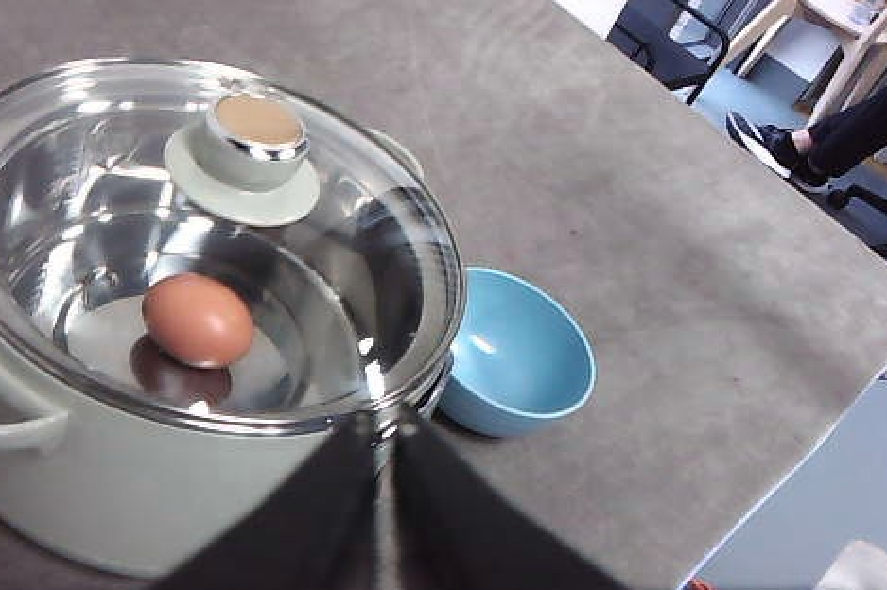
[request] How far ahead along the tool axis is the lid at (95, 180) from the TCP in mm?
[reply] 321
[request] What is the lateral distance, with direction, from the gripper tips to the lid in mm?
[reply] left by 151
[request] does the egg at (195, 316) fall within 680 millimeters of gripper tips
(yes/no)
[reply] Yes
[request] Is the blue plate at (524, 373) leftward or rightward of the gripper?
[reply] right
